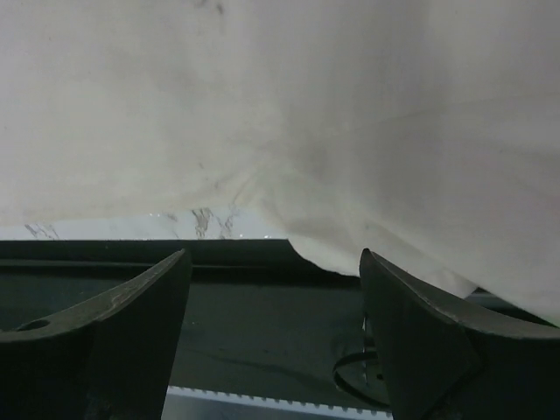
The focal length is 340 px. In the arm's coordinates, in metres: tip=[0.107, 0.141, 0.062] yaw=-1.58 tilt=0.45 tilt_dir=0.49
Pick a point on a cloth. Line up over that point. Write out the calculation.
Cloth: at (389, 127)
Going straight down, the gripper lands at: (295, 206)
Offset right in the image ≈ 0.046 m
Offset up in the image ≈ 0.046 m
Image right, in the arm's axes = (cos(yaw), sin(yaw)) = (cos(-1.58), sin(-1.58)) = (-0.009, -1.000)
Image up, in the arm's axes = (-sin(yaw), cos(yaw)) = (1.000, -0.009)
Move = offset right · image right + offset up · image up = 0.046 · (-0.009, -1.000) + 0.046 · (1.000, -0.009) = (0.046, -0.046) m
Goal = tip + move = (0.107, 0.141) + (0.046, -0.046) = (0.153, 0.095) m
Length of the move = √(0.046² + (-0.046)²) = 0.065 m
Already lined up (within 0.02 m)? 0.065 ≥ 0.02, so no
